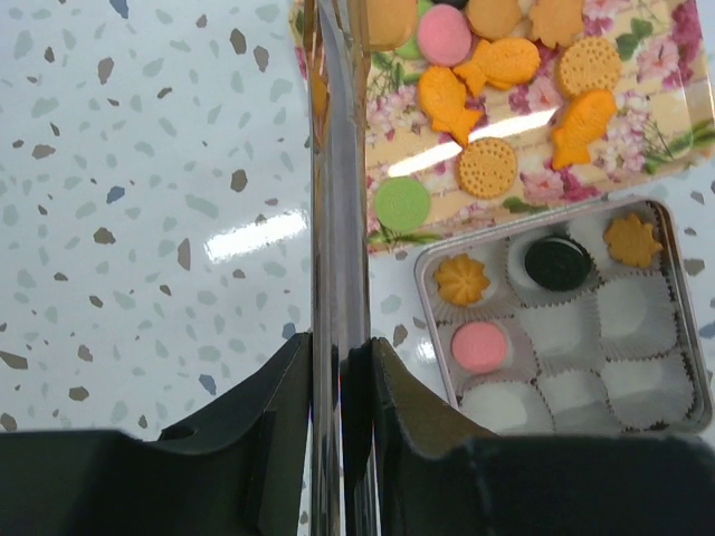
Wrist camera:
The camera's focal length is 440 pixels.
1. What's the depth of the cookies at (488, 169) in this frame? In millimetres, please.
Around 341 mm.
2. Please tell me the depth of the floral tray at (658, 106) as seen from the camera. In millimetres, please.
Around 341 mm.
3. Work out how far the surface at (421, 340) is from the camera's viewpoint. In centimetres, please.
Around 37.5 cm.
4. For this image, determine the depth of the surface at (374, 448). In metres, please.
Around 0.114 m.
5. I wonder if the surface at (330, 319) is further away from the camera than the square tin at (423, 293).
No.
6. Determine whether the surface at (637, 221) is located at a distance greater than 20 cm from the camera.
Yes.
